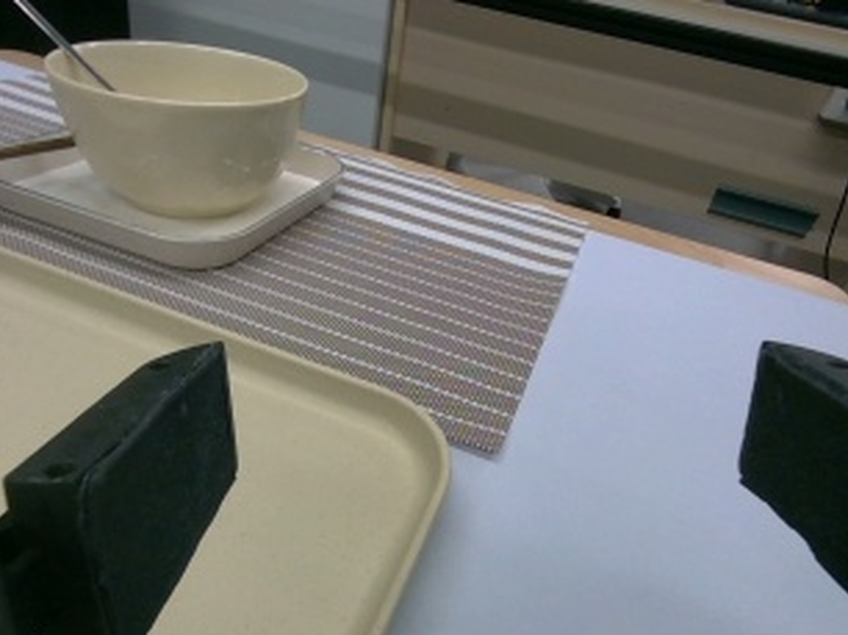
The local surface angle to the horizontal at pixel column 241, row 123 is 78 deg.
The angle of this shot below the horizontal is 32 deg.
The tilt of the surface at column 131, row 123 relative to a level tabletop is 77 deg.
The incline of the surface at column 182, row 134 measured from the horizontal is 76 deg.
